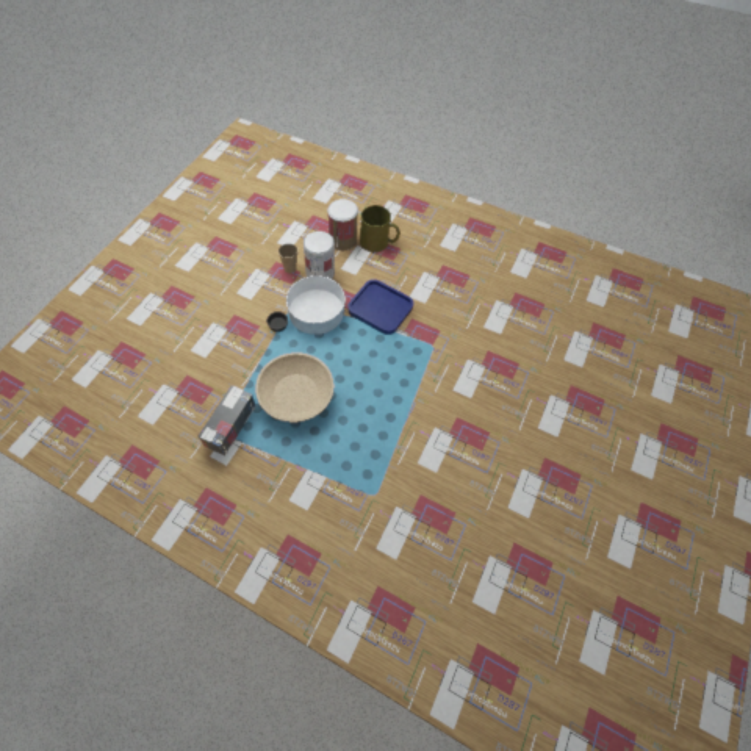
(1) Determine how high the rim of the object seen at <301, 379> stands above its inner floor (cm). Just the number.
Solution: 3
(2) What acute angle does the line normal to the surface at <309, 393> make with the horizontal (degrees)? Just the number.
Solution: 88
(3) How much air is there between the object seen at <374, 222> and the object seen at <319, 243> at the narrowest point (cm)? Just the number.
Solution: 10
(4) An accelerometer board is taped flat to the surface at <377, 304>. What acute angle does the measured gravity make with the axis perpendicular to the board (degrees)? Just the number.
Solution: 0
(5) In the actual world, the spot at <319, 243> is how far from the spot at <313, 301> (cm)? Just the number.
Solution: 14
